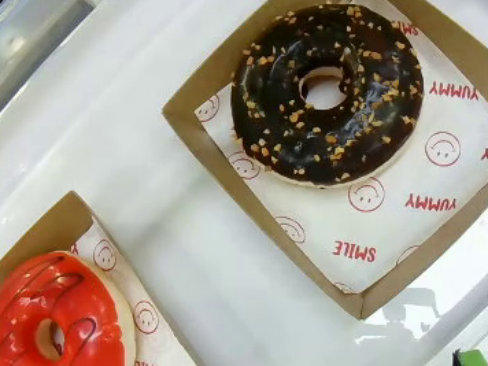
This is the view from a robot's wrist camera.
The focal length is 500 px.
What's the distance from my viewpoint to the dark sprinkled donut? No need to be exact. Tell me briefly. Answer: Somewhere near 22 cm.
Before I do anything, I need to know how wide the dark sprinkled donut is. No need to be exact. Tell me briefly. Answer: 9 cm
